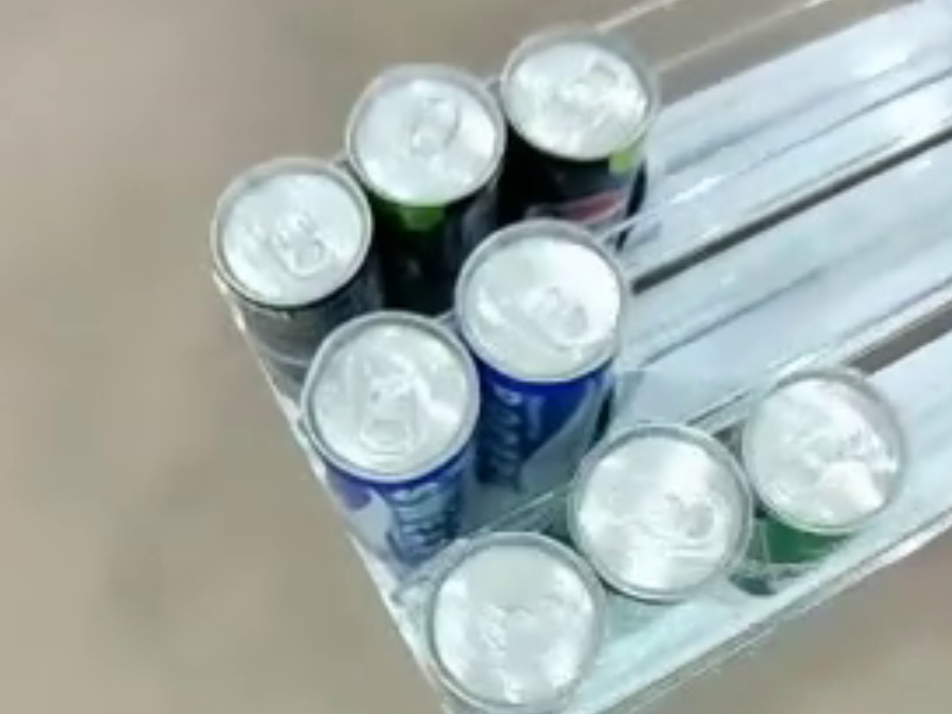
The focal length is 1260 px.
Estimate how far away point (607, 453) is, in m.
0.361
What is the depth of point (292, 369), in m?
0.455
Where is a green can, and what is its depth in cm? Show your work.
Position in the image: (820, 439)
Edge pixels: (818, 369), (828, 554)
Size in pixels = sqrt((828 - 818)^2 + (554 - 369)^2) = 185 px
Physical size ≈ 5.5 cm
Depth = focal length * physical size / size in pixels = 1260 * 5.5 / 185 = 37.5 cm
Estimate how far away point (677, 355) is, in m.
0.508
